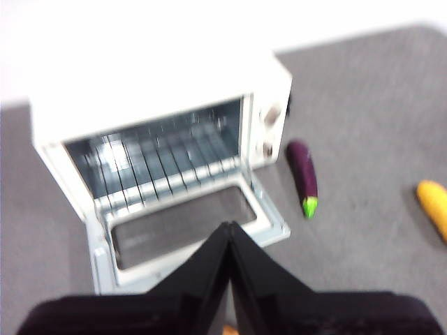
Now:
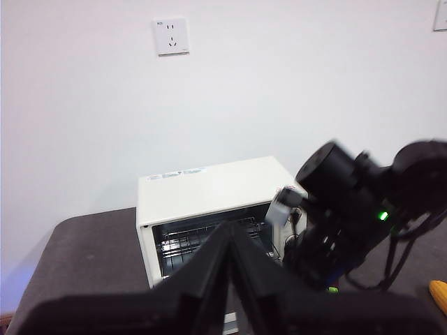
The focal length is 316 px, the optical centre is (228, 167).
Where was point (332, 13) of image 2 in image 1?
out of view
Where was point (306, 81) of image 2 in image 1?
out of view
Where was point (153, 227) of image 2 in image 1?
[65, 144]
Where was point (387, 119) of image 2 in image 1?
out of view
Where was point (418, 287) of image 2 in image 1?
[403, 189]
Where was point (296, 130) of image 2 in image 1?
out of view
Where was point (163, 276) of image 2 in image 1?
[94, 198]
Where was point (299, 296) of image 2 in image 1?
on the gripper
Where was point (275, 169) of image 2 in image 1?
[242, 45]
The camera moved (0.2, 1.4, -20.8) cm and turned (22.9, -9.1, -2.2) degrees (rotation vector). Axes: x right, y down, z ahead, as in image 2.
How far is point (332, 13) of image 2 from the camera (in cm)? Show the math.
Match in image 1: out of view, so can't triangulate
Depth by eye ≈ 90.4 cm
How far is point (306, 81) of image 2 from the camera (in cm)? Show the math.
Match in image 1: out of view, so can't triangulate
Depth by eye ≈ 98.0 cm
